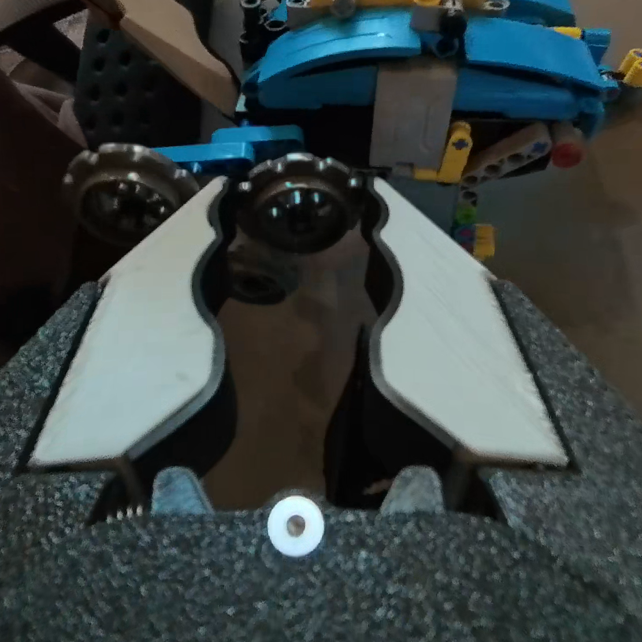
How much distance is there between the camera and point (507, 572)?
55 mm

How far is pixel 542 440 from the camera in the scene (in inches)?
2.76

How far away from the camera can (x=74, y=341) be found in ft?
0.262

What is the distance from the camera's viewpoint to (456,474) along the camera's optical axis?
7.0 centimetres

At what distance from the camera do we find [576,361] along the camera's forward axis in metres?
0.080

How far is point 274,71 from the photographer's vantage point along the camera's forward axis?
0.435 ft

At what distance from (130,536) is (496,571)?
0.039 meters

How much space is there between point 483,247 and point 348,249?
7.3 cm

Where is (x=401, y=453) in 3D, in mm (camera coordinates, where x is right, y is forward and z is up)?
(12, 77, -19)

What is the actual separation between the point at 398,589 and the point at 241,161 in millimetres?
119

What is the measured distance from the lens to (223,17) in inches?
10.62

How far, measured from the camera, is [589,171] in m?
0.199

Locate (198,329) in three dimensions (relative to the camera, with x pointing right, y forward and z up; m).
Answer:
(-0.022, 0.083, -0.001)

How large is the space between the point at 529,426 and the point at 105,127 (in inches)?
11.84

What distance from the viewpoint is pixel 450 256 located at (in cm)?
10.0

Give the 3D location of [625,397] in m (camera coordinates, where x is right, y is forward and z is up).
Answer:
(0.120, 0.199, -0.027)
